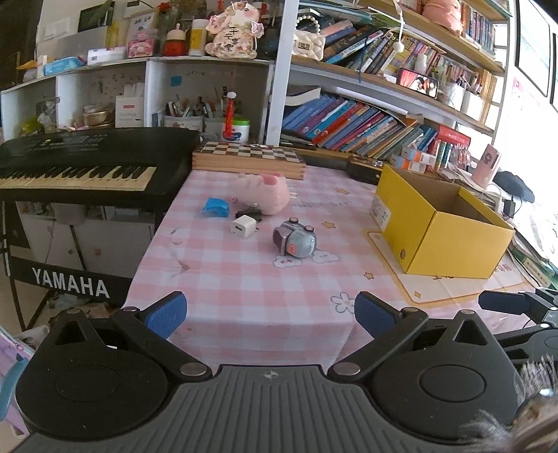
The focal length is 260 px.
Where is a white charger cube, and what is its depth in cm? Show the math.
Pixel: (242, 227)
Edges: (233, 220), (255, 231)
Span in pixels = √((255 - 233)² + (231 - 220)²) = 25 px
Real span ≈ 3.8 cm
Distance = focal length × real span / span in pixels = 260 × 3.8 / 25 = 39.5 cm
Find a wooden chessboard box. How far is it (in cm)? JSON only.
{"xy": [249, 159], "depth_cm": 62.6}
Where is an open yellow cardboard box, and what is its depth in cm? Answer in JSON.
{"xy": [443, 226], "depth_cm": 32.8}
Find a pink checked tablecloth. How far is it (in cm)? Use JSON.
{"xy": [244, 278], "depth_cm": 32.8}
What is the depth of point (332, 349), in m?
0.309
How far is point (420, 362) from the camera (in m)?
0.056
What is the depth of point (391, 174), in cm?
46.4
